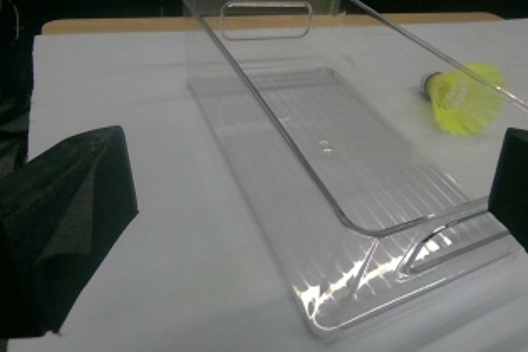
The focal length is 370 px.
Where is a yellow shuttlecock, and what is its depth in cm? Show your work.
Position in the image: (465, 99)
Endpoints: (459, 70), (475, 133)
Size in pixels = sqrt((475 - 459)^2 + (133 - 70)^2) = 65 px
True size ≈ 4.4 cm
Depth = focal length * true size / size in pixels = 370 * 4.4 / 65 = 25.0 cm
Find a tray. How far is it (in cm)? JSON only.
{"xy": [364, 183], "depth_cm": 25.7}
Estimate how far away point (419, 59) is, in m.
0.279
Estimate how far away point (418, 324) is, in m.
0.180
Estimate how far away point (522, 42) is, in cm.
58.5
